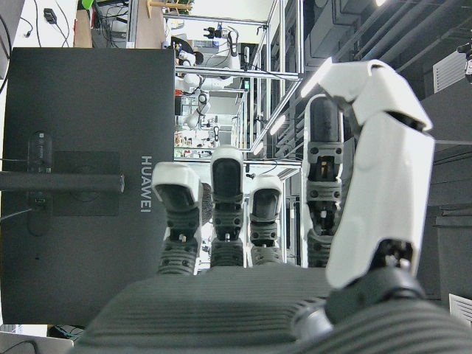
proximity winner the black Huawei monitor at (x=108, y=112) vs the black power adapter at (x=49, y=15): The black Huawei monitor
